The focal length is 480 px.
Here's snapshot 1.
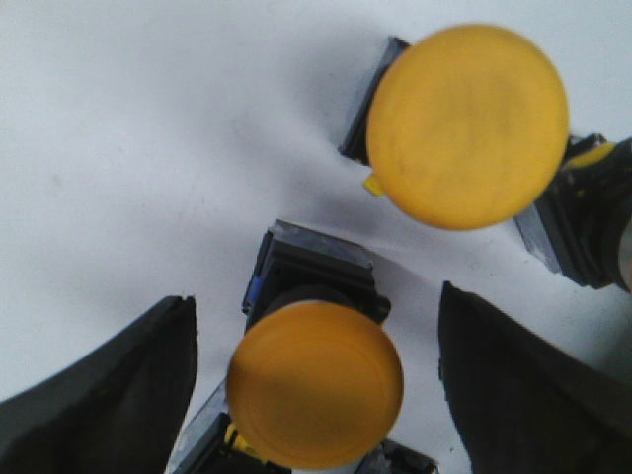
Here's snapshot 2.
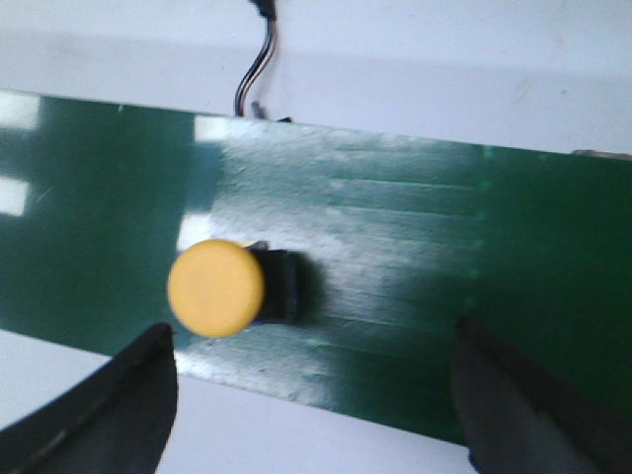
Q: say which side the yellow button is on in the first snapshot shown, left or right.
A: right
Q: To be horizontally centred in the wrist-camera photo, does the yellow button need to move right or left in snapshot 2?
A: right
